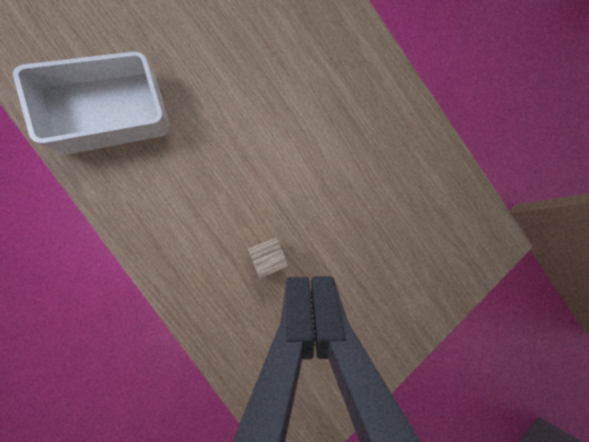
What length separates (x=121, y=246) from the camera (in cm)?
31.3

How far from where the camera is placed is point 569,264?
121.1 centimetres

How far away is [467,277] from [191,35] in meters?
0.578

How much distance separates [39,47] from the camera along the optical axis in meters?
0.316

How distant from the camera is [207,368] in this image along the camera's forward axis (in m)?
0.319

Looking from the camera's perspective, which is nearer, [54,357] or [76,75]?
[76,75]

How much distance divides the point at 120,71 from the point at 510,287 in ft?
5.763

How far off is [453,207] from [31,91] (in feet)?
2.017

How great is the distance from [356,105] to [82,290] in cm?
110.2

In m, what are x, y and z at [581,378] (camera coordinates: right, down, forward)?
(1.549, 0.853, 1.321)

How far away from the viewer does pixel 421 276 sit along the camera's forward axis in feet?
1.301

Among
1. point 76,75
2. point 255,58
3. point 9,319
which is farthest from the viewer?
point 9,319

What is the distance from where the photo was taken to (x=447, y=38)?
136.4cm

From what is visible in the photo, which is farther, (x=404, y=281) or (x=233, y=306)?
(x=404, y=281)

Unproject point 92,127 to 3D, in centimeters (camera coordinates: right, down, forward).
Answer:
(-26.2, -12.1, 31.7)

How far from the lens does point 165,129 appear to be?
1.069 ft

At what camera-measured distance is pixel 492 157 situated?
4.418 ft
